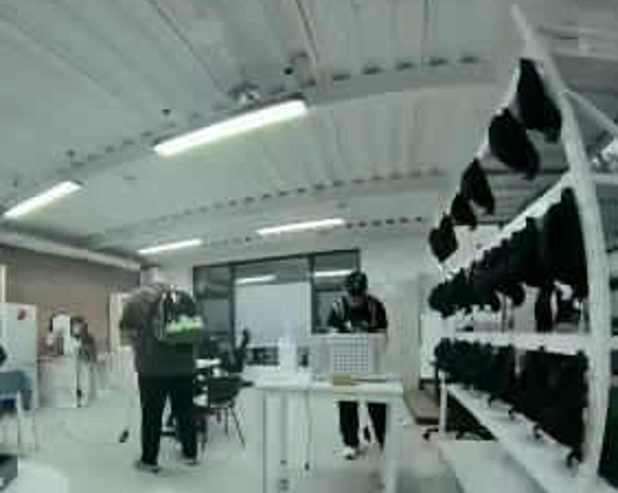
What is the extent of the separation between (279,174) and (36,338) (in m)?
3.897

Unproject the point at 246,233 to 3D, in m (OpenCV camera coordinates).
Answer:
(-0.961, -0.223, 5.227)

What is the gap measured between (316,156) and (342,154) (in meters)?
0.279

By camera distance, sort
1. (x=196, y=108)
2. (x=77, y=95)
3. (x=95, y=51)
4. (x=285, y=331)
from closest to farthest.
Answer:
(x=95, y=51), (x=77, y=95), (x=196, y=108), (x=285, y=331)

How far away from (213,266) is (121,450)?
3636mm

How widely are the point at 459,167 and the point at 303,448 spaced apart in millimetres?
3611

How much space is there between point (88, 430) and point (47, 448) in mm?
619

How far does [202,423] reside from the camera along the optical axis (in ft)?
9.607

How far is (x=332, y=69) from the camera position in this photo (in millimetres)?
2490

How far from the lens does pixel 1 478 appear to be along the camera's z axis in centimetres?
42.3

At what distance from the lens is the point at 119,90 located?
2.226m

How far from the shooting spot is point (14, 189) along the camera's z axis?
3.012 metres

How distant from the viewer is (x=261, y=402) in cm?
171.5

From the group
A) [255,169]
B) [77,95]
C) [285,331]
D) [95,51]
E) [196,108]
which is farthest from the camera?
[285,331]

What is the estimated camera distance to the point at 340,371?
72.28 inches

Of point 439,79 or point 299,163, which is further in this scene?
point 299,163

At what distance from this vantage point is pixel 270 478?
1949 millimetres

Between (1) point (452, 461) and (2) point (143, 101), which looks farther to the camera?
(2) point (143, 101)

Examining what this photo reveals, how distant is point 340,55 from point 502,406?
94.32 inches

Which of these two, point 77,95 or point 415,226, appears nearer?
point 77,95

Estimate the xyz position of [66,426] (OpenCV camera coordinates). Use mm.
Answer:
(-2630, 1928, 2604)

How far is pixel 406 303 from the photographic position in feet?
18.005

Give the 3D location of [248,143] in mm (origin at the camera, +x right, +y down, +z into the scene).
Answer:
(-559, -1035, 3319)
